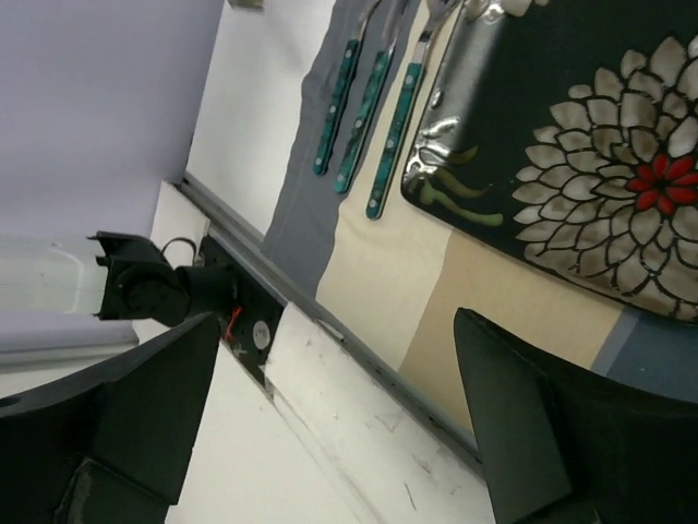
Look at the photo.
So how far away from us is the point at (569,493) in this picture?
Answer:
It's about 7.3 cm away.
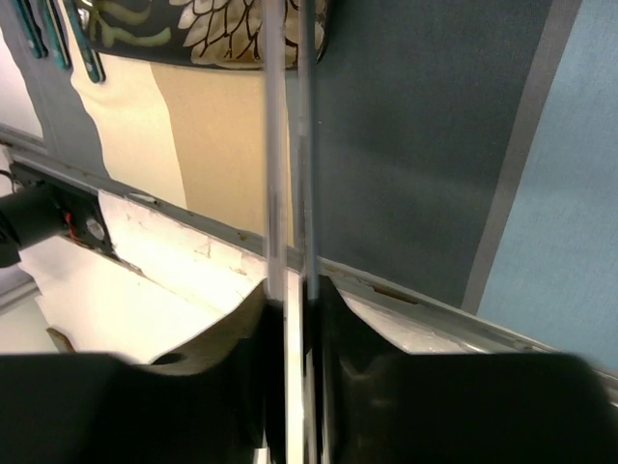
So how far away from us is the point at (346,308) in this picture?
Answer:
It's about 10.8 cm away.
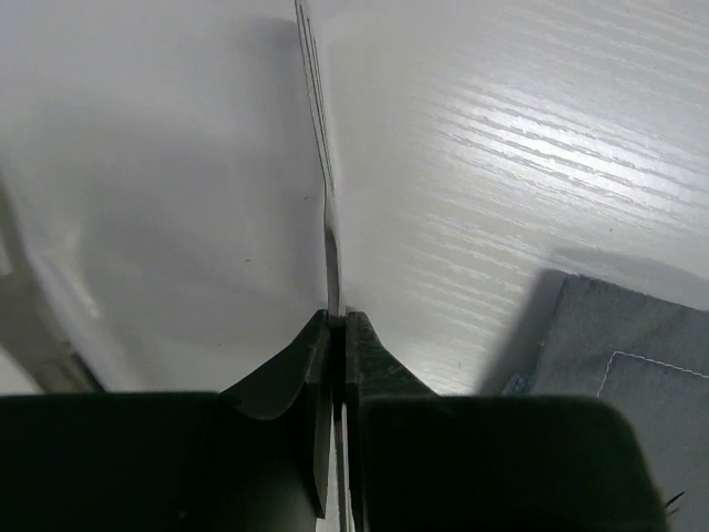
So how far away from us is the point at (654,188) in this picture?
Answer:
It's about 14.3 cm away.
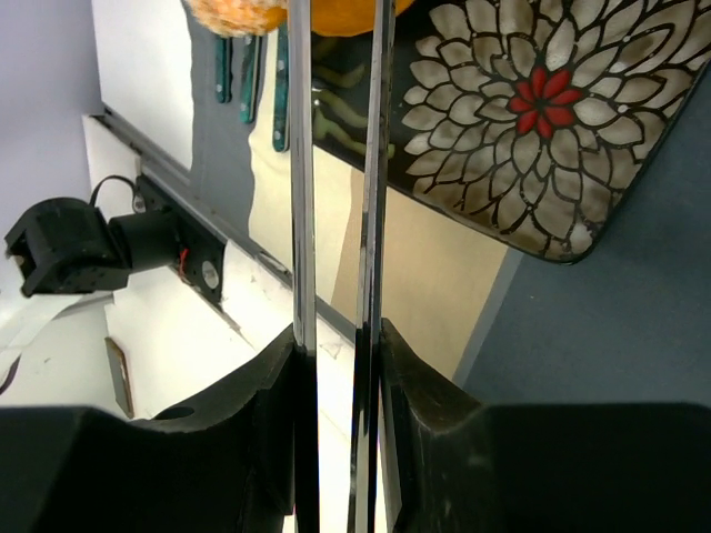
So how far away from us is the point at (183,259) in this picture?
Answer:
It's about 47.4 cm away.
